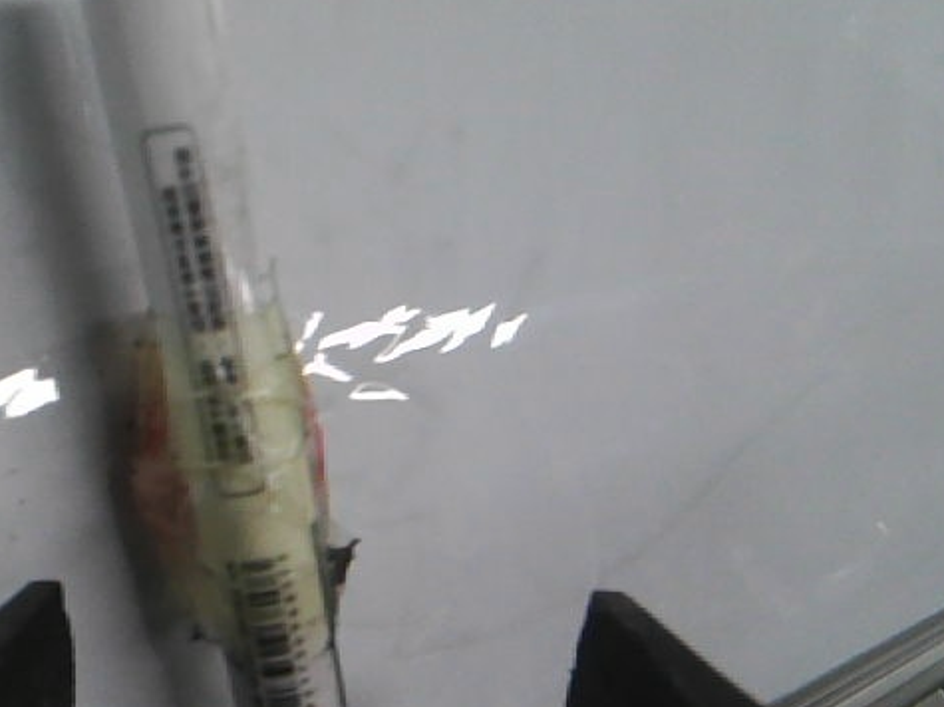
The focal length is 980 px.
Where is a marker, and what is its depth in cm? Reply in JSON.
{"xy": [235, 427], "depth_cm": 11.7}
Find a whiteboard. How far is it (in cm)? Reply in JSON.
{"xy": [611, 217], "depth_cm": 19.1}
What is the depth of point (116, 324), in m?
0.134
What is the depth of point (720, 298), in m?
0.212
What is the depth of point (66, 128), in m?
0.129
